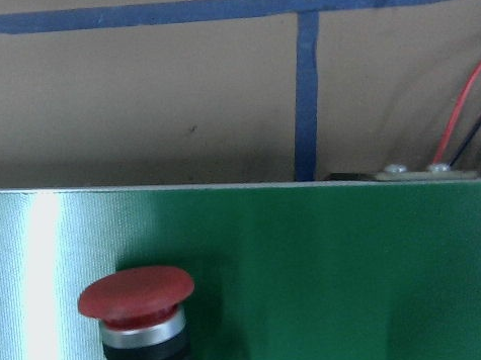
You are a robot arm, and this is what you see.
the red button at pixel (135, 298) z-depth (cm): 15.0
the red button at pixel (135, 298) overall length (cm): 3.9
